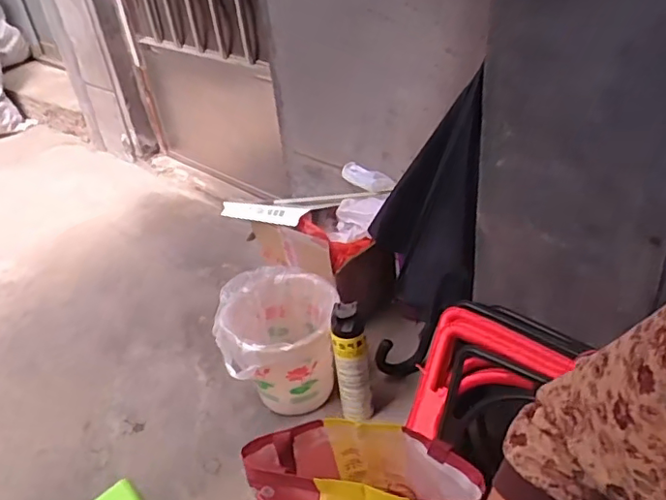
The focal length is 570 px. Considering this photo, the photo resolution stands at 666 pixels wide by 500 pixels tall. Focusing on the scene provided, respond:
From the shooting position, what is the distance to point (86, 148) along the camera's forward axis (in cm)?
234.8

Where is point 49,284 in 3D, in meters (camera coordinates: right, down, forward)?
(-0.857, 0.104, 1.714)

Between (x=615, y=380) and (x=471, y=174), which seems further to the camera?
(x=471, y=174)

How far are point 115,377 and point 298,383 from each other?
491 mm

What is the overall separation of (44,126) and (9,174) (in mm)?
339

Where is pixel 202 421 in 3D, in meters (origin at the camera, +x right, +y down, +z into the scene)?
(-0.274, 0.361, 1.192)

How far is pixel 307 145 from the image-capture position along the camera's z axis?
143.1 centimetres

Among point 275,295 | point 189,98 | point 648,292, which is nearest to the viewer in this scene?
point 648,292

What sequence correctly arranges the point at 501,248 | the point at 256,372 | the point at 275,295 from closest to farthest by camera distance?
the point at 501,248, the point at 256,372, the point at 275,295

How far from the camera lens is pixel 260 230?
133.7cm

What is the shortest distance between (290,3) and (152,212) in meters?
0.97

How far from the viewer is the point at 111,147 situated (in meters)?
2.29

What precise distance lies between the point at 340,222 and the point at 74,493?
0.77 metres

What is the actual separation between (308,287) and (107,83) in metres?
1.31

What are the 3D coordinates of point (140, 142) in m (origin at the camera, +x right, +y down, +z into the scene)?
(-0.722, -0.402, 2.127)

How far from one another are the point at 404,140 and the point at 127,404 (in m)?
0.84

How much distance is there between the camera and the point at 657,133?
63.9 cm

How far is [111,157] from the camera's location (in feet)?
7.43

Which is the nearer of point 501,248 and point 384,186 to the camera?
point 501,248

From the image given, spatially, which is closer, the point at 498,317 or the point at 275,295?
the point at 498,317

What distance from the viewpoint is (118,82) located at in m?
2.00

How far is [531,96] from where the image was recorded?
0.70 meters

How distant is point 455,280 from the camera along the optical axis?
3.310 feet
